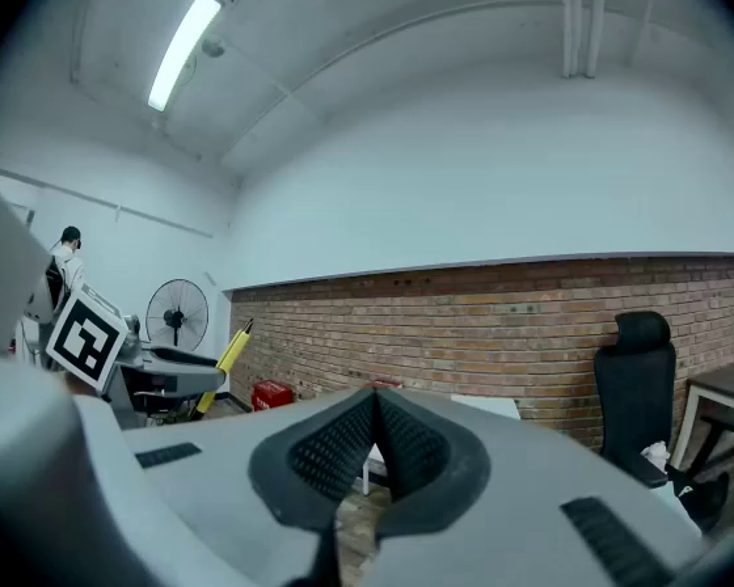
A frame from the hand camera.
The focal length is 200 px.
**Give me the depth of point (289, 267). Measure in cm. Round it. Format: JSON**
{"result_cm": 147}

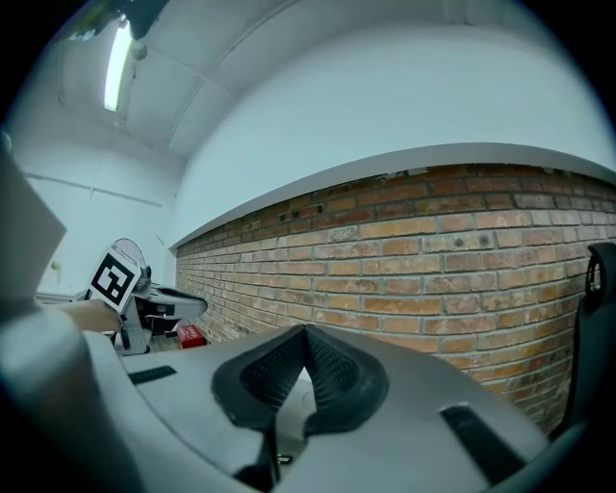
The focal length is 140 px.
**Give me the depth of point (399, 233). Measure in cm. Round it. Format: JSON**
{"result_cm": 39}

